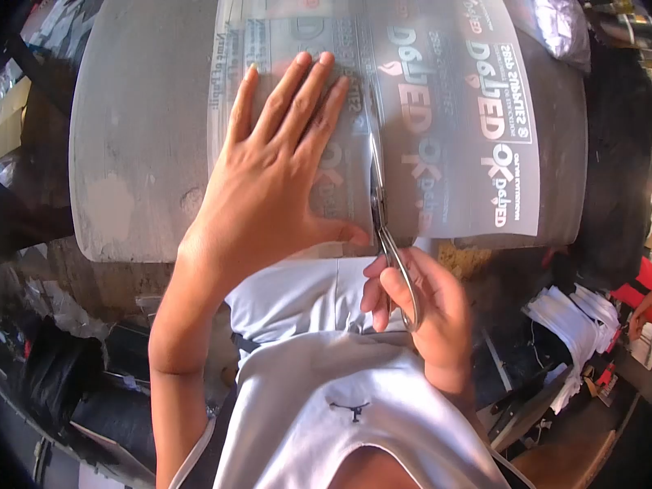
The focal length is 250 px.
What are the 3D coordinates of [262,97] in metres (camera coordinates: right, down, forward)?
(-0.057, -0.128, 0.189)

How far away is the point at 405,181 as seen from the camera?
225mm

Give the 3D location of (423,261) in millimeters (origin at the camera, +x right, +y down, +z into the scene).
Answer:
(88, 16, 217)

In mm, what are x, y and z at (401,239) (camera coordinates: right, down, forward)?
(81, -5, 266)

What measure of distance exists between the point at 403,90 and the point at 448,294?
7.61 inches

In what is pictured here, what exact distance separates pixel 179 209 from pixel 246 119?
104 mm

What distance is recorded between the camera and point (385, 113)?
20.1 cm

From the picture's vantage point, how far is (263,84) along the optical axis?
186mm

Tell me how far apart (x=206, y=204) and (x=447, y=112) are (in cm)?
23.7

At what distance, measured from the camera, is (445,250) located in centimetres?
122.4

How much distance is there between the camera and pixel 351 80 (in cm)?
19.8

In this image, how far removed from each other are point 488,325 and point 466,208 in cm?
162.0

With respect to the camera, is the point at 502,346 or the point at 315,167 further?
the point at 502,346

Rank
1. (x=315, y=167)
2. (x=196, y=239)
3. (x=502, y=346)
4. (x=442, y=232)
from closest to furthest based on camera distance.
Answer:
(x=196, y=239) → (x=315, y=167) → (x=442, y=232) → (x=502, y=346)

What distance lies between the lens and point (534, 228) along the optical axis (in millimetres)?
212

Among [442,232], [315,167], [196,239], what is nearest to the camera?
[196,239]

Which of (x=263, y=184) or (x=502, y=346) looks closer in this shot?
(x=263, y=184)

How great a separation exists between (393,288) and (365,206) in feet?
0.28

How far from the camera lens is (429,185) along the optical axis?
0.733ft

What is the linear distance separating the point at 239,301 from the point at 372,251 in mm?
286

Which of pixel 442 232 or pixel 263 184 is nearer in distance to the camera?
pixel 263 184

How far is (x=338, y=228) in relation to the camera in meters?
0.22

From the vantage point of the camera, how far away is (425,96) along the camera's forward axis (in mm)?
200
